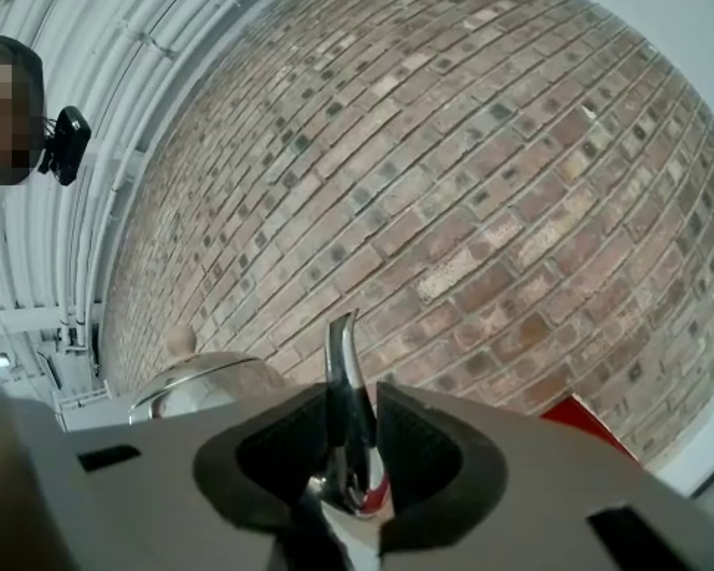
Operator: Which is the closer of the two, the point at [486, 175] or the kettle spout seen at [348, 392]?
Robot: The kettle spout seen at [348, 392]
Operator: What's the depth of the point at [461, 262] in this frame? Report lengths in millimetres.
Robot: Roughly 381 mm
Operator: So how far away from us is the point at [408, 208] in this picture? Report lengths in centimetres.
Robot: Roughly 41.1 cm
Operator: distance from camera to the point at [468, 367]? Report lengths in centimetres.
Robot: Roughly 38.3 cm
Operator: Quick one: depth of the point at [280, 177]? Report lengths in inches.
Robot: Roughly 20.4 in
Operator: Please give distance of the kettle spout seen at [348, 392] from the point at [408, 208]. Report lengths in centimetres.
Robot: Roughly 38.1 cm
